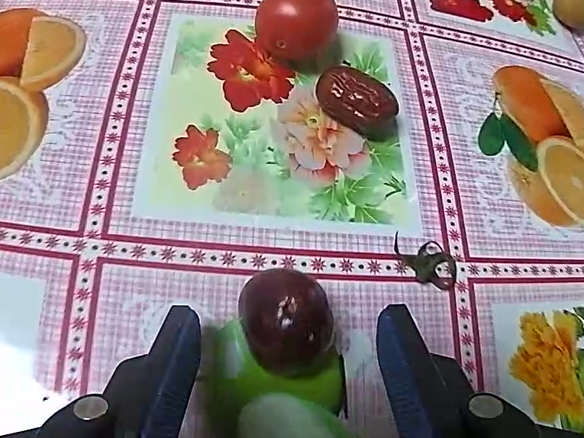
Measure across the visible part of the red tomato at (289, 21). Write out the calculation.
Physical size ≈ 3.1 cm
Edge pixels: (255, 21), (337, 21)
Apparent size = 337 - 255 = 82 px
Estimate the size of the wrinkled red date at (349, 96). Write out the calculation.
Physical size ≈ 3.0 cm
Edge pixels: (319, 80), (392, 119)
Apparent size = √((392 - 319)² + (119 - 80)²) = 83 px
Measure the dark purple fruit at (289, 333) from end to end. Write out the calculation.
Physical size ≈ 3.0 cm
Edge pixels: (271, 269), (302, 374)
Apparent size = √((302 - 271)² + (374 - 269)²) = 109 px
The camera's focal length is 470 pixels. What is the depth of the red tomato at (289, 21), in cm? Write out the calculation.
Depth = focal length × physical size / apparent size = 470 × 3.1 / 82 = 17.8 cm
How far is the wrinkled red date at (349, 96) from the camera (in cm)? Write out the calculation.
Depth = focal length × physical size / apparent size = 470 × 3.0 / 83 = 17.0 cm
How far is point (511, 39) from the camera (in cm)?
22.4
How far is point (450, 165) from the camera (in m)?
0.18
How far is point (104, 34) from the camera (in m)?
0.18
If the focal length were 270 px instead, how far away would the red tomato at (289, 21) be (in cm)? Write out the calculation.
Depth = focal length × physical size / apparent size = 270 × 3.1 / 82 = 10.2 cm
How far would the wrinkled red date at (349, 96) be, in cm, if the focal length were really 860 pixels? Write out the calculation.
Depth = focal length × physical size / apparent size = 860 × 3.0 / 83 = 31.1 cm
